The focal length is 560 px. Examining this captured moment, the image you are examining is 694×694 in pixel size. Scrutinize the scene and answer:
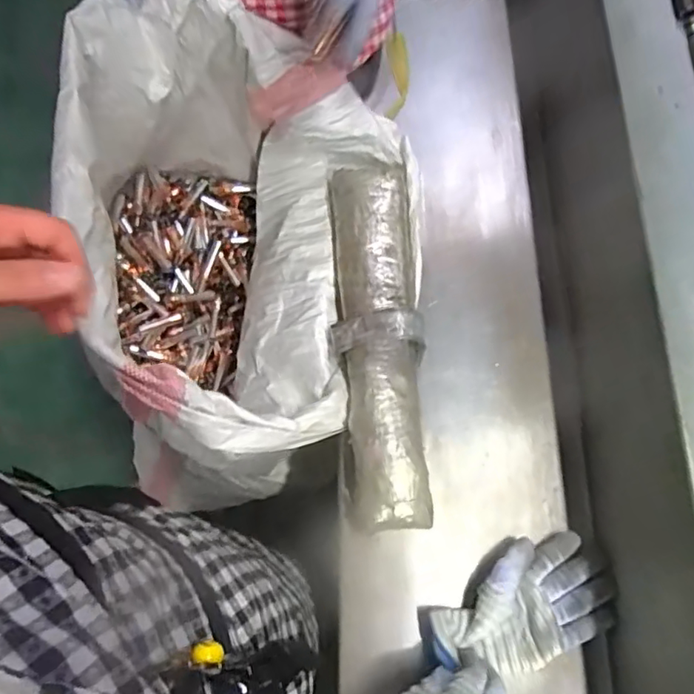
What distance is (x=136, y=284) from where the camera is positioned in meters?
0.839

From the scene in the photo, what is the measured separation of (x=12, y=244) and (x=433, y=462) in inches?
18.19

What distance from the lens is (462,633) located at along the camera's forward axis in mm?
544

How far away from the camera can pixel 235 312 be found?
35.19 inches

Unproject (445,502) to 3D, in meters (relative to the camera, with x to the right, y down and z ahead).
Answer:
(0.108, 0.170, 0.608)

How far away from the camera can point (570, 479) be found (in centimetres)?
62.7

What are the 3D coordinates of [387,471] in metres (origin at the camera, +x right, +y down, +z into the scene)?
(0.041, 0.126, 0.561)

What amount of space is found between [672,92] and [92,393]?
126.9cm

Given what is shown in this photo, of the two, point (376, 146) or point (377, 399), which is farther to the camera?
point (376, 146)

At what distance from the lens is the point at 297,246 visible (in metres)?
0.711

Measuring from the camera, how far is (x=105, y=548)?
303 millimetres

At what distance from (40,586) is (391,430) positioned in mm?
387

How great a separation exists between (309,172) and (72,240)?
47.1cm

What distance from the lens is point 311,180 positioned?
2.487ft

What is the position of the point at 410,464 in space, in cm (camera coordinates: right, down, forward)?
(6.5, 11.9, 56.5)

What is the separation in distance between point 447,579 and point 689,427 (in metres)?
0.279

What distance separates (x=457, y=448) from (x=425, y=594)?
0.158 meters

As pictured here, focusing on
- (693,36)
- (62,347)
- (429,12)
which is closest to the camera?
(693,36)

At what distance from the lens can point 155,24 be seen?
58.7cm

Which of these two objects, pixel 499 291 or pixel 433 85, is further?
pixel 433 85

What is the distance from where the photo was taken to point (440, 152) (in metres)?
0.758

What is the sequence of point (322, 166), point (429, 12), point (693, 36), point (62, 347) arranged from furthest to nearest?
point (62, 347)
point (429, 12)
point (322, 166)
point (693, 36)

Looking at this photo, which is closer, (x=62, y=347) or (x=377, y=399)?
(x=377, y=399)
